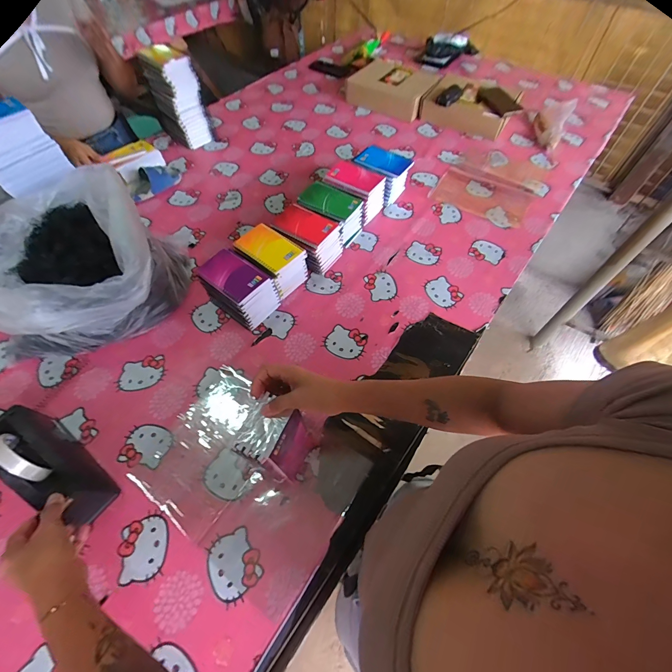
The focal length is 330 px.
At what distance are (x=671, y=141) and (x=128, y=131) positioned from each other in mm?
2371

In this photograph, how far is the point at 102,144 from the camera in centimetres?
108.3

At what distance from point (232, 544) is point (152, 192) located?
0.912m

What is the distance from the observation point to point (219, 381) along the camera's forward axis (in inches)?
24.61

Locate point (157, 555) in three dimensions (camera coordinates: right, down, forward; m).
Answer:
(-0.266, 0.328, 0.486)

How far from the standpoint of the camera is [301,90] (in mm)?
1317

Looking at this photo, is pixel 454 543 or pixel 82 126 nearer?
pixel 454 543

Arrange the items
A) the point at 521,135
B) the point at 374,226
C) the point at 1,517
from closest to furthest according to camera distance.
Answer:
the point at 1,517 → the point at 374,226 → the point at 521,135

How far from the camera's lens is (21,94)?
35.97 inches

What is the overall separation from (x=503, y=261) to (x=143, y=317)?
0.831 meters

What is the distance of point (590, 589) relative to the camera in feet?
0.537

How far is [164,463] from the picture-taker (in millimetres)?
553

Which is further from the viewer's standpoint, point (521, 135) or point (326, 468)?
point (521, 135)

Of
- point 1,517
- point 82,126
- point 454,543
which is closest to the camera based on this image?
point 454,543

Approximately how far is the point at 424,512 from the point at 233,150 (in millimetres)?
1143

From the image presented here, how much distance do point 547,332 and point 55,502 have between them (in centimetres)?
200.1

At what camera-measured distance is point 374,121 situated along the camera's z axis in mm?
1180

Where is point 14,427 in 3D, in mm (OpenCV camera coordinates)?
(-494, 142, 502)

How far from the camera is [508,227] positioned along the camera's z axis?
87.0 cm

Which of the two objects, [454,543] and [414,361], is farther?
[414,361]

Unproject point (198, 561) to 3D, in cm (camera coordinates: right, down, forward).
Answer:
(-20.2, 33.3, 48.1)

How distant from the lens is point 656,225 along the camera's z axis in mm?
1153

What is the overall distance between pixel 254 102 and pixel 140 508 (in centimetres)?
137.7
